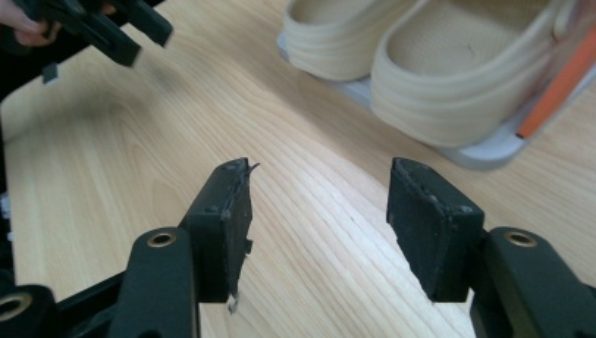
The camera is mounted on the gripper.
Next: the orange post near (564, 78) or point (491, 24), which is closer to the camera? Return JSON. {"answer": "orange post near (564, 78)"}
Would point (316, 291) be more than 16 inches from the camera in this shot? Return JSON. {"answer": false}
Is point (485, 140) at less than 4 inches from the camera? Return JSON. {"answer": false}
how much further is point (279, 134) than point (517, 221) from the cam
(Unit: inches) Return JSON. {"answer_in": 3.2}
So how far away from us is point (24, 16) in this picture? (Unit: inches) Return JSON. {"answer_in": 9.5}
